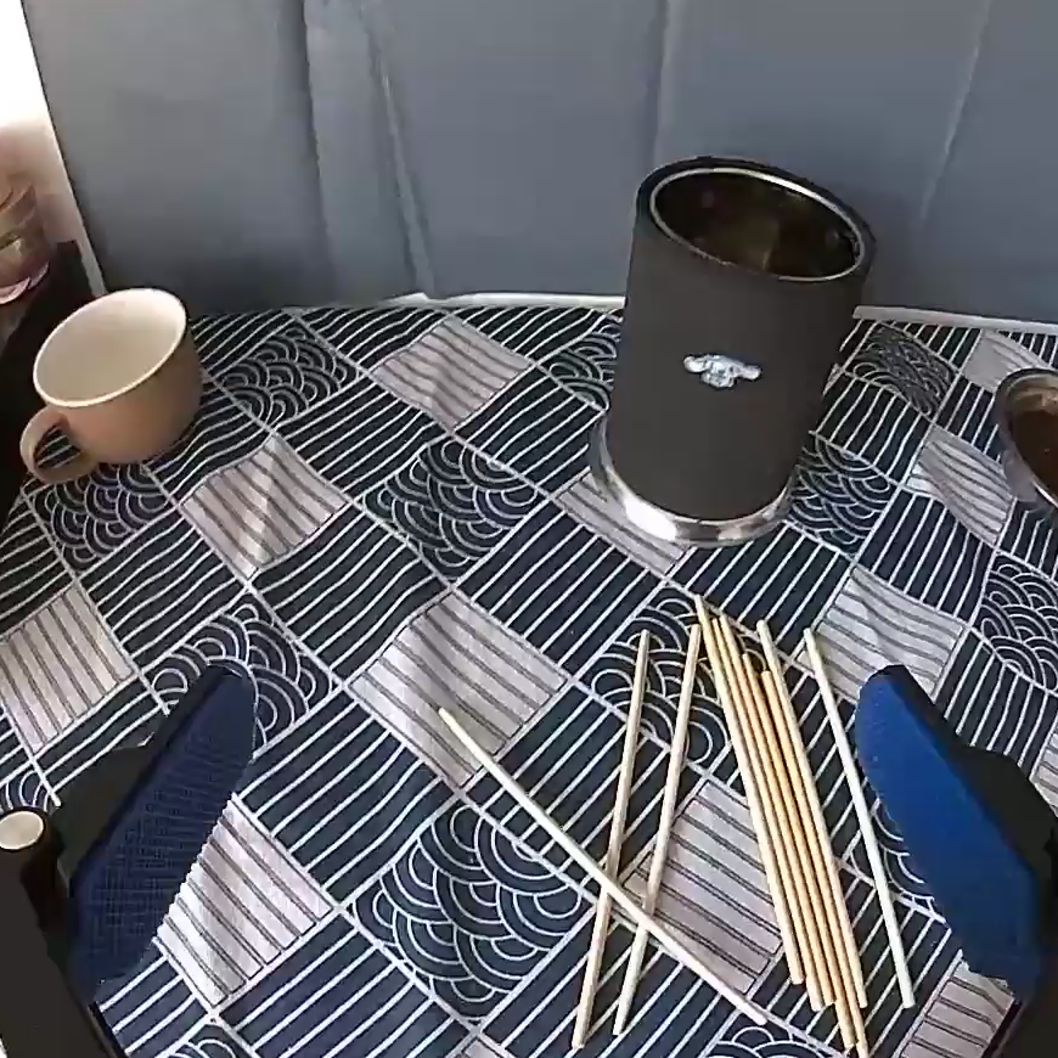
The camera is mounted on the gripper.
Moving the beige mug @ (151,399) away from the photo's centre by pulling: which side is the puller on, left or right?
Answer: left
If this photo were printed on thin paper and viewed from the printed side, on which side would the beige mug be: left or right?
Answer: left
